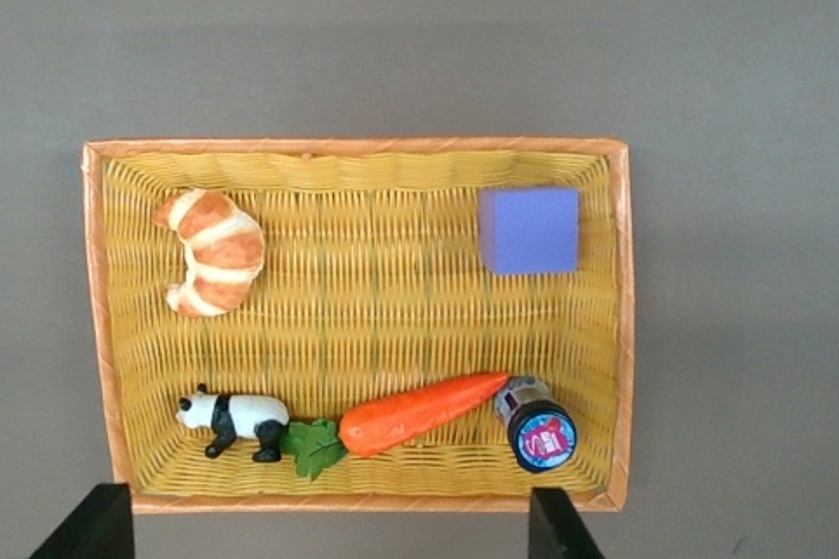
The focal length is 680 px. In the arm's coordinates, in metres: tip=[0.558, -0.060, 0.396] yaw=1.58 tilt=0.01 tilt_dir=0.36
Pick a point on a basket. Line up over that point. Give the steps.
Basket: at (373, 300)
Where the gripper would land: (359, 301)
Error right in the picture ~ 0.011 m
Error up in the picture ~ 0.000 m
Picture right, in the arm's axes = (cos(yaw), sin(yaw)) = (cos(1.58), sin(1.58)) = (-0.009, 1.000)
Picture up, in the arm's axes = (-sin(yaw), cos(yaw)) = (-1.000, -0.009)
Move = error right * picture right + error up * picture up = 0.011 * (-0.009, 1.000) + 0.000 * (-1.000, -0.009) = (0.000, 0.011) m
Target = tip + move = (0.558, -0.060) + (0.000, 0.011) = (0.558, -0.049) m
Distance to move = sqrt(0.000**2 + 0.011**2) = 0.011 m
Lined up before the move (within 0.02 m)? 0.011 < 0.02, so yes
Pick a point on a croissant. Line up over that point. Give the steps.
Croissant: at (221, 237)
Where the gripper would land: (359, 301)
Error right in the picture ~ -0.100 m
Error up in the picture ~ 0.057 m
Picture right, in the arm's axes = (cos(yaw), sin(yaw)) = (cos(1.58), sin(1.58)) = (-0.009, 1.000)
Picture up, in the arm's axes = (-sin(yaw), cos(yaw)) = (-1.000, -0.009)
Move = error right * picture right + error up * picture up = -0.100 * (-0.009, 1.000) + 0.057 * (-1.000, -0.009) = (-0.056, -0.101) m
Target = tip + move = (0.558, -0.060) + (-0.056, -0.101) = (0.502, -0.161) m
Distance to move = sqrt((-0.056)**2 + (-0.101)**2) = 0.115 m
Lined up before the move (within 0.02 m)? 0.115 >= 0.02, so no
